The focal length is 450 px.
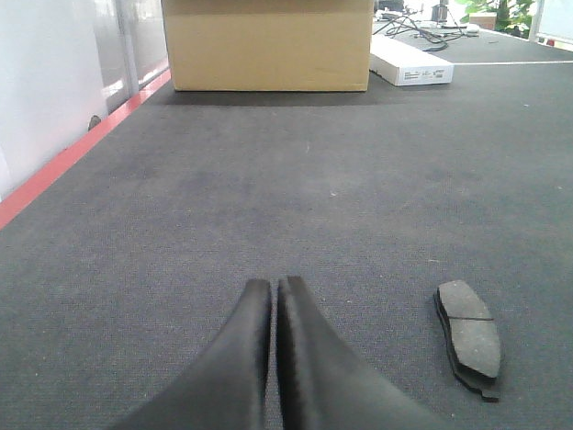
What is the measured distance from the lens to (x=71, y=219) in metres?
0.514

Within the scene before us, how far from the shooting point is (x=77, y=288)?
404mm

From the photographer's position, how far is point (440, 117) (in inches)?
33.69

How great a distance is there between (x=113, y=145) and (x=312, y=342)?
0.719 metres

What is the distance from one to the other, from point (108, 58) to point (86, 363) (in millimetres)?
816

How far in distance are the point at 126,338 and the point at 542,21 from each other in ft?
6.457

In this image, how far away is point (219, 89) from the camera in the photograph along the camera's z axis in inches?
41.43

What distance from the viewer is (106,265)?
1.424ft

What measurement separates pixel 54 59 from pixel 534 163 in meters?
0.759

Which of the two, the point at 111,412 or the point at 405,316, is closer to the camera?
the point at 111,412

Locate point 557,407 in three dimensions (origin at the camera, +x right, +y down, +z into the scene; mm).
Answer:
(171, 121, 297)

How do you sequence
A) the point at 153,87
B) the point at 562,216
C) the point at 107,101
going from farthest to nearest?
the point at 153,87, the point at 107,101, the point at 562,216

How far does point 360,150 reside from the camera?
2.310 feet

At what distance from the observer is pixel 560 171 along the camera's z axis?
62.0 cm

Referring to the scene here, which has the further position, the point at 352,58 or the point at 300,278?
the point at 352,58

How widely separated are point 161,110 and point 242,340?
35.39 inches

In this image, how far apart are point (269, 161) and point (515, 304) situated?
384 millimetres

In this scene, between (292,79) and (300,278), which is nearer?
(300,278)

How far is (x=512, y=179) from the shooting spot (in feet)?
1.955

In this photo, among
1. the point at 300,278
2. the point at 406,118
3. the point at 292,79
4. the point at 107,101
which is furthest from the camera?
the point at 292,79

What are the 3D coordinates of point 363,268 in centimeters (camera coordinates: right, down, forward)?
(7.1, 5.0, 42.6)

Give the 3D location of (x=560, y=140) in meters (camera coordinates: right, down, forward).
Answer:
(0.435, -0.120, 0.735)

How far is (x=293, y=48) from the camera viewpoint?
998 millimetres
